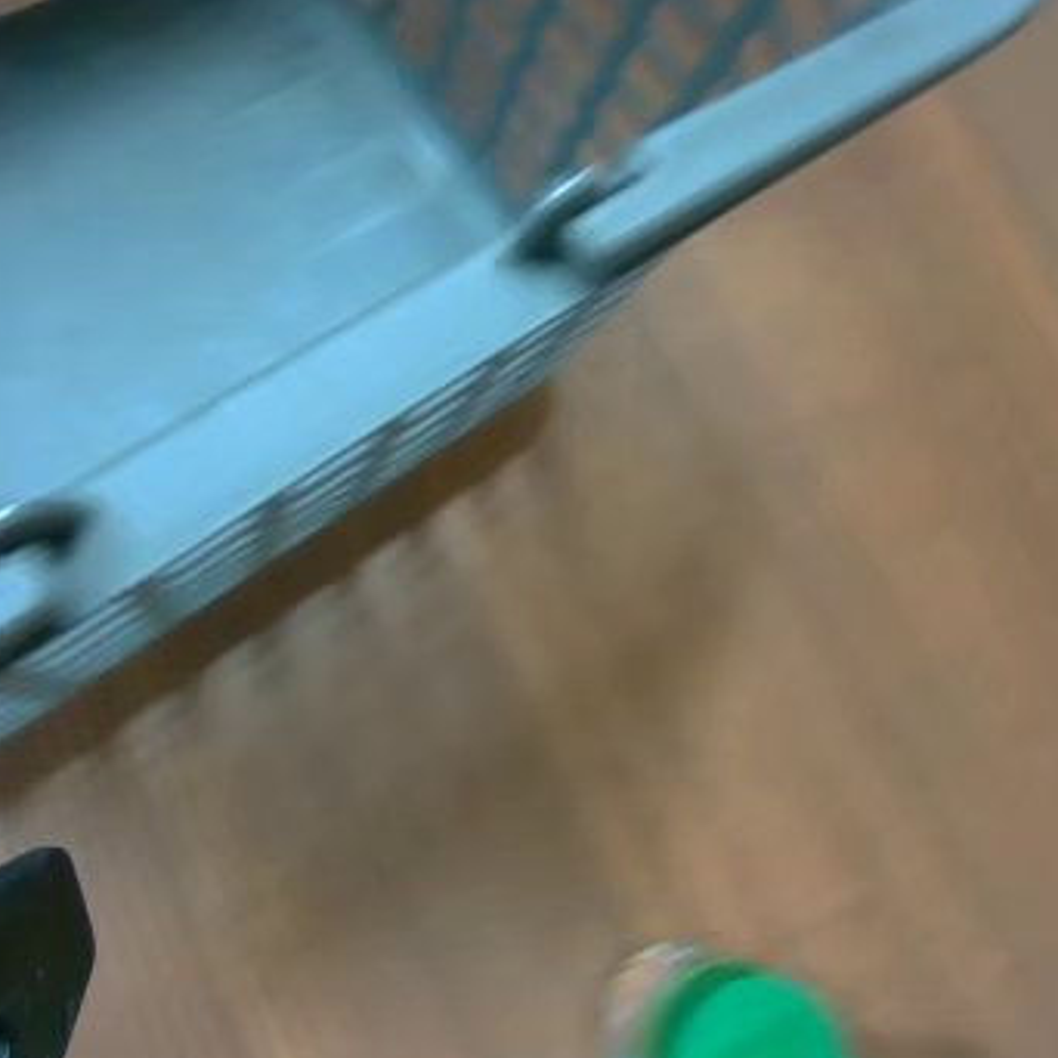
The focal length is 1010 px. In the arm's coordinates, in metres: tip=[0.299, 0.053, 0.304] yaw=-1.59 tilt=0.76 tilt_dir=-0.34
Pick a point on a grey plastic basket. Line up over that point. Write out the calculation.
Grey plastic basket: at (88, 264)
Where the gripper would land: (351, 835)
Gap right in the image ≈ -0.116 m
Gap up in the image ≈ 0.211 m
Image right, in the arm's axes = (cos(yaw), sin(yaw)) = (cos(-1.59), sin(-1.59)) = (-0.019, -1.000)
Image up, in the arm's axes = (-sin(yaw), cos(yaw)) = (1.000, -0.019)
Move = gap right × image right + gap up × image up = -0.116 × (-0.019, -1.000) + 0.211 × (1.000, -0.019) = (0.213, 0.112) m
Goal = tip + move = (0.299, 0.053) + (0.213, 0.112) = (0.512, 0.165) m
Length of the move = √(0.213² + 0.112²) = 0.241 m
Lined up before the move (within 0.02 m)? 0.241 ≥ 0.02, so no
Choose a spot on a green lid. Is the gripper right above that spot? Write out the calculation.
Green lid: at (756, 1044)
Where the gripper would land: (351, 835)
Gap right in the image ≈ 0.131 m
Gap up in the image ≈ -0.066 m
Image right, in the arm's axes = (cos(yaw), sin(yaw)) = (cos(-1.59), sin(-1.59)) = (-0.019, -1.000)
Image up, in the arm's axes = (-sin(yaw), cos(yaw)) = (1.000, -0.019)
Move = gap right × image right + gap up × image up = 0.131 × (-0.019, -1.000) + (-0.066) × (1.000, -0.019) = (-0.068, -0.130) m
Goal = tip + move = (0.299, 0.053) + (-0.068, -0.130) = (0.231, -0.077) m
Length of the move = √((-0.068)² + (-0.130)²) = 0.147 m
Lined up (within 0.02 m)? 0.147 ≥ 0.02, so no
